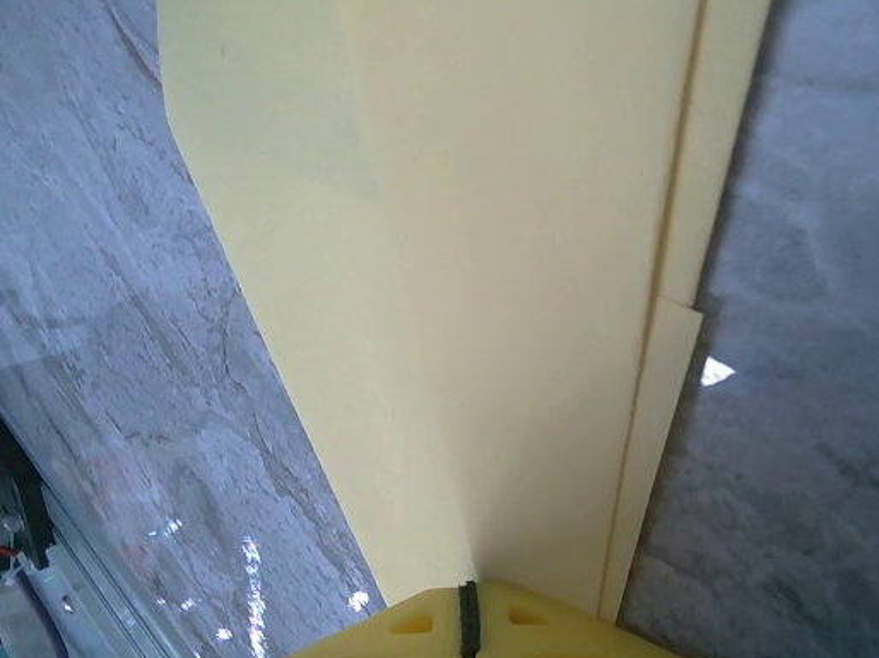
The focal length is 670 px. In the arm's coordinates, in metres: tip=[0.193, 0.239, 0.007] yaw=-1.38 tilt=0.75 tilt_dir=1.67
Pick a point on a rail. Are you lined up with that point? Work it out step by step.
Rail: at (106, 616)
Going straight down, the gripper lands at: (484, 613)
Offset right in the picture ≈ -0.236 m
Offset up in the picture ≈ -0.145 m
Picture right, in the arm's axes = (cos(yaw), sin(yaw)) = (cos(-1.38), sin(-1.38)) = (0.190, -0.982)
Picture up, in the arm's axes = (-sin(yaw), cos(yaw)) = (0.982, 0.190)
Move = offset right × picture right + offset up × picture up = -0.236 × (0.190, -0.982) + (-0.145) × (0.982, 0.190) = (-0.187, 0.204) m
Goal = tip + move = (0.193, 0.239) + (-0.187, 0.204) = (0.006, 0.443) m
Length of the move = √((-0.187)² + 0.204²) = 0.277 m
Lined up (within 0.02 m)? 0.277 ≥ 0.02, so no
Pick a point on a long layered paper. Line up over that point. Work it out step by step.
Long layered paper: at (500, 214)
Going straight down, the gripper lands at: (484, 613)
Offset right in the picture ≈ 0.005 m
Offset up in the picture ≈ 0.056 m
Picture right, in the arm's axes = (cos(yaw), sin(yaw)) = (cos(-1.38), sin(-1.38)) = (0.190, -0.982)
Picture up, in the arm's axes = (-sin(yaw), cos(yaw)) = (0.982, 0.190)
Move = offset right × picture right + offset up × picture up = 0.005 × (0.190, -0.982) + 0.056 × (0.982, 0.190) = (0.056, 0.006) m
Goal = tip + move = (0.193, 0.239) + (0.056, 0.006) = (0.249, 0.245) m
Length of the move = √(0.056² + 0.006²) = 0.056 m
Already lined up (within 0.02 m)? 0.056 ≥ 0.02, so no
